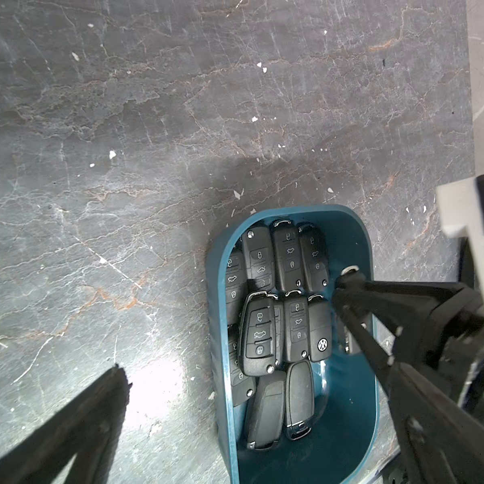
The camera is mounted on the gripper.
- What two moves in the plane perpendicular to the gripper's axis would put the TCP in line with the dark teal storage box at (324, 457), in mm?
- 68 millimetres right and 227 millimetres down.
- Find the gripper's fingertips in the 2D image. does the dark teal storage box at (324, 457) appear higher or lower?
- Lower.
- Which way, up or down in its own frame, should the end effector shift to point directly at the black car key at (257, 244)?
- Down.
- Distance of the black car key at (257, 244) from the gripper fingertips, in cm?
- 16.6 centimetres.
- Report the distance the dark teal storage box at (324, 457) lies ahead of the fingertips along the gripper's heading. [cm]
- 8.6 centimetres.
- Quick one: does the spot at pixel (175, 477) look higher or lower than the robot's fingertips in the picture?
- Lower.
